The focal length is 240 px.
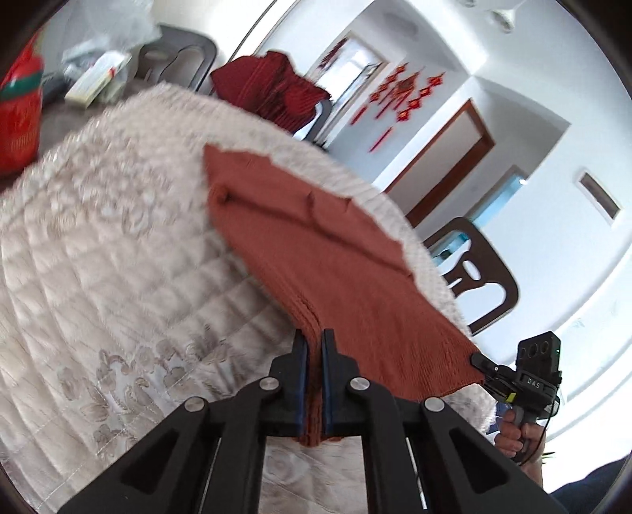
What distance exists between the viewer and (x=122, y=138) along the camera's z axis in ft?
0.676

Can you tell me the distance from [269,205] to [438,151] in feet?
9.863

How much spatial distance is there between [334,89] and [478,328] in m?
3.761

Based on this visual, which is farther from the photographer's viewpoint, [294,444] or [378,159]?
[378,159]

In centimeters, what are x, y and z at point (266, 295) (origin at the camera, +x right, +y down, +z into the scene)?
(-4.0, 2.0, 20.7)

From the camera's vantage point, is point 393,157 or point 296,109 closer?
point 296,109

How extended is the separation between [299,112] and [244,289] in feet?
2.676

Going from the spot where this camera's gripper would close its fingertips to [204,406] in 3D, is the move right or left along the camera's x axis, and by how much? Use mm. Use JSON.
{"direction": "left", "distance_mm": 34}

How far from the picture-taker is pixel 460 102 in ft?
5.754

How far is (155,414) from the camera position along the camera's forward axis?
0.096 meters

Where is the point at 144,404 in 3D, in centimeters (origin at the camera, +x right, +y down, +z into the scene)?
(-9.3, 7.3, 9.6)

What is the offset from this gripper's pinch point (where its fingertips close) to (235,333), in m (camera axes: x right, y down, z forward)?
(-0.055, 0.009, 0.035)

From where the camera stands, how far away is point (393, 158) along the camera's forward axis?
228.9 cm

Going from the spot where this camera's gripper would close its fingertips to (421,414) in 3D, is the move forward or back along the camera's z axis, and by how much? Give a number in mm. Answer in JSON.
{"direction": "back", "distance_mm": 66}

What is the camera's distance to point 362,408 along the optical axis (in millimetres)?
71

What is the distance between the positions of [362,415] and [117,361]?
132 millimetres

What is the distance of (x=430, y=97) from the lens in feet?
6.322

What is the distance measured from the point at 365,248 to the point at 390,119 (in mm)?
2890

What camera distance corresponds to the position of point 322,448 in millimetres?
139

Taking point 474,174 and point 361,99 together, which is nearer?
point 474,174

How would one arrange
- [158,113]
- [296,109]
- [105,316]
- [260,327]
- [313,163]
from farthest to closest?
[296,109]
[313,163]
[158,113]
[260,327]
[105,316]

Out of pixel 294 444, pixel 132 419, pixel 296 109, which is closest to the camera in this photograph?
pixel 132 419

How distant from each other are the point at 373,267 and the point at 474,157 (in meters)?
3.312

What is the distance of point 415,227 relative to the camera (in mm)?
3120

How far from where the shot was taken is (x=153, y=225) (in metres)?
0.174

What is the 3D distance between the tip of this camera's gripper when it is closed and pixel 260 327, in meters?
0.065

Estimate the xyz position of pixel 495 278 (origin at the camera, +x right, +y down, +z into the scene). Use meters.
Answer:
(0.605, 0.021, 0.638)
